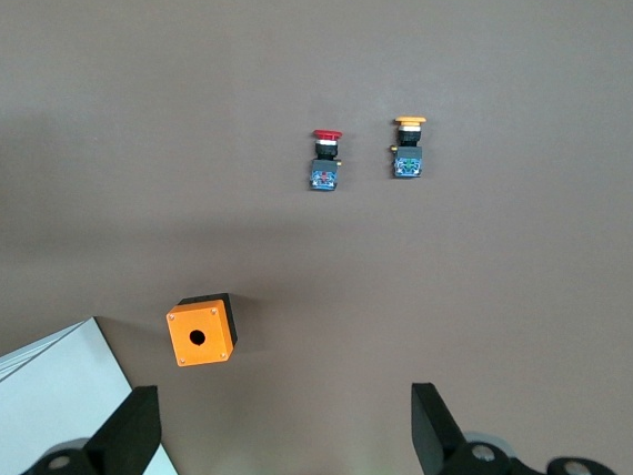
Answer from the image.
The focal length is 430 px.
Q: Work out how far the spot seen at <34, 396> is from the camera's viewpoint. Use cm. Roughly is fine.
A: 48 centimeters
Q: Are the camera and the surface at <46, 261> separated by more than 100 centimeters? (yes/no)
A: no
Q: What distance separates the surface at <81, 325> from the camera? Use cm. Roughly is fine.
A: 60 centimeters
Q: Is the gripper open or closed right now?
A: The gripper is open, with its two dark fingers set well apart.
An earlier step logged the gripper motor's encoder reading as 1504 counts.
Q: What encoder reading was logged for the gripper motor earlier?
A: The logged encoder reading was 1504 counts.
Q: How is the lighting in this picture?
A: Soft and fairly dim, with faint shadows
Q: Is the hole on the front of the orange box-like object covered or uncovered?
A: The round hole looks uncovered and appears dark inside.
